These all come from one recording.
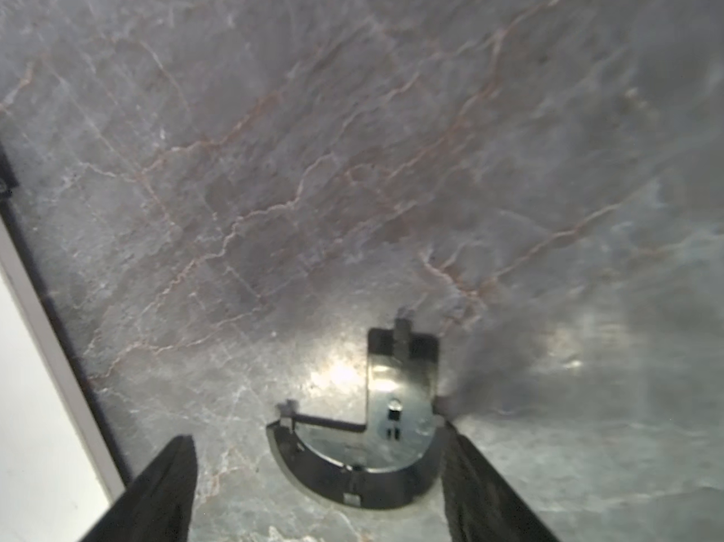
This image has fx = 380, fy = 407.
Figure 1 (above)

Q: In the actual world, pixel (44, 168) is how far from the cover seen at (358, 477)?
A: approximately 5.3 inches
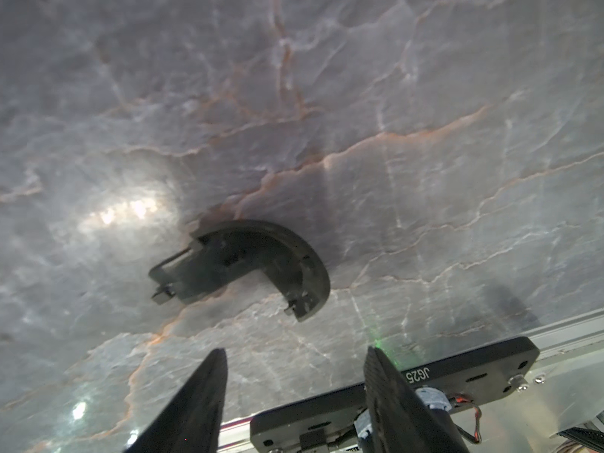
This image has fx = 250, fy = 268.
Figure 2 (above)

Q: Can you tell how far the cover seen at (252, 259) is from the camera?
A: approximately 3.5 inches
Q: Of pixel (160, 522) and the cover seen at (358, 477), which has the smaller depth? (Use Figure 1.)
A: pixel (160, 522)
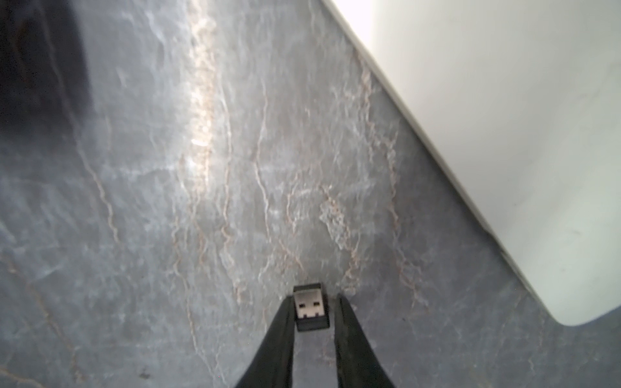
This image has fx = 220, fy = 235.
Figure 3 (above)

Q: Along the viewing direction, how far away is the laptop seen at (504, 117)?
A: approximately 2.3 inches
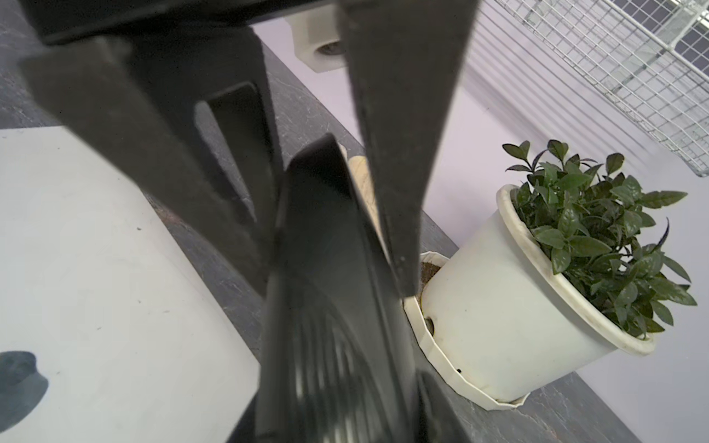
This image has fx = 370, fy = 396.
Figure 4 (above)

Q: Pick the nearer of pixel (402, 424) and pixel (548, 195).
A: pixel (402, 424)
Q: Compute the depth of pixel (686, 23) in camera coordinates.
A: approximately 15.6 inches
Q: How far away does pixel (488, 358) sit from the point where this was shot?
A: approximately 12.8 inches
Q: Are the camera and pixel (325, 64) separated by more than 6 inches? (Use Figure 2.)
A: nope
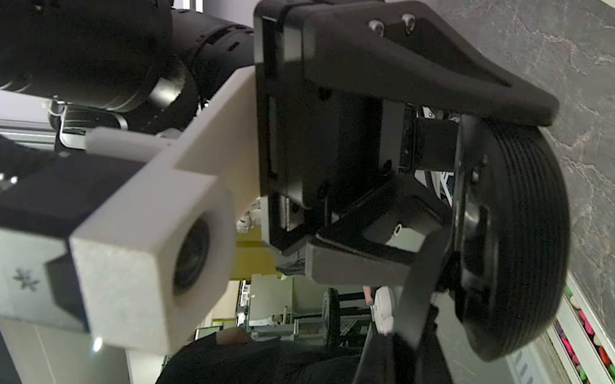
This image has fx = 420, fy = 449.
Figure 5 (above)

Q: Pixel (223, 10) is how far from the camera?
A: approximately 27.0 inches
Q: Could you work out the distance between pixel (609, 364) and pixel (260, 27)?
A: approximately 11.7 inches
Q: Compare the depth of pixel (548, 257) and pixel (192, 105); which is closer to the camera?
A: pixel (548, 257)
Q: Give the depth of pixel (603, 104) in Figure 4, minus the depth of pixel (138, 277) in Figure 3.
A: 14.3 inches
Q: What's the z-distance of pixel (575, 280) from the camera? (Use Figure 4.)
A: approximately 11.3 inches
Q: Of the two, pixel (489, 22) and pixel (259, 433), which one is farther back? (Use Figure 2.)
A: pixel (259, 433)
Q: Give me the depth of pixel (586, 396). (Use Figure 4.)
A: approximately 20.0 inches
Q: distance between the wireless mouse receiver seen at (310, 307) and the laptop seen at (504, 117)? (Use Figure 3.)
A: approximately 3.5 inches
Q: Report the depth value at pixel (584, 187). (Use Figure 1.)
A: approximately 3.5 inches
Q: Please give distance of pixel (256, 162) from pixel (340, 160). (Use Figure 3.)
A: approximately 1.1 inches
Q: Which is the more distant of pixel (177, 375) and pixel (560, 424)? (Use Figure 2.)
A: pixel (560, 424)
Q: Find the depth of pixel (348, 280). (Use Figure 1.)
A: approximately 4.1 inches
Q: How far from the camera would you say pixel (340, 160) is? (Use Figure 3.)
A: approximately 2.9 inches
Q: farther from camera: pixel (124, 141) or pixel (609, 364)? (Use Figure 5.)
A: pixel (609, 364)
